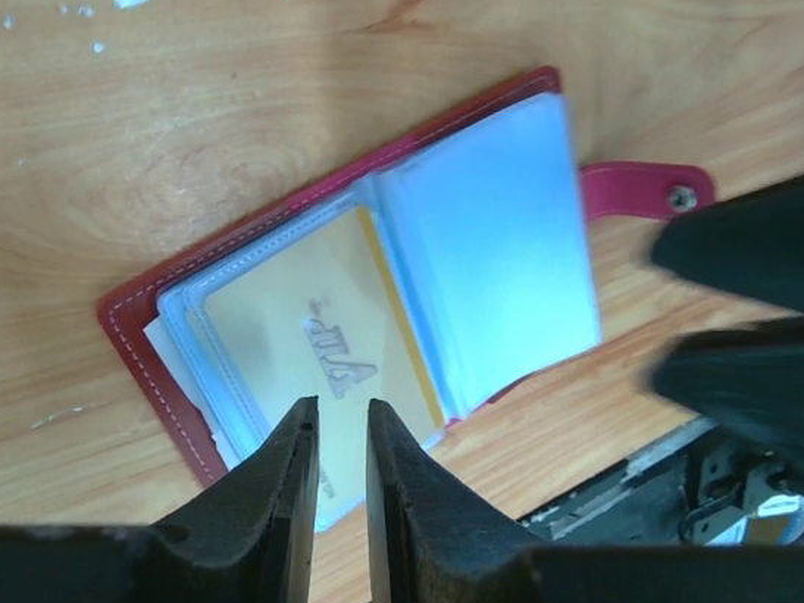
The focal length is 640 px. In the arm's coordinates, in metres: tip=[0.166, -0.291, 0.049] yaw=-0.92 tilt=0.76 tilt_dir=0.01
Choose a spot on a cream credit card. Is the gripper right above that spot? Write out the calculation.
Cream credit card: at (306, 316)
Spot straight below the gripper: (275, 363)
Error right in the image ~ 0.009 m
Error up in the image ~ 0.012 m
Image right, in the arm's axes = (cos(yaw), sin(yaw)) = (cos(-0.92), sin(-0.92)) = (0.606, -0.796)
Image up, in the arm's axes = (-sin(yaw), cos(yaw)) = (0.796, 0.606)
Move = error right * image right + error up * image up = 0.009 * (0.606, -0.796) + 0.012 * (0.796, 0.606) = (0.015, 0.000) m
Goal = tip + move = (0.166, -0.291) + (0.015, 0.000) = (0.181, -0.291) m
Length of the move = sqrt(0.015**2 + 0.000**2) = 0.015 m
Lined up (within 0.02 m)? 0.015 < 0.02, so yes
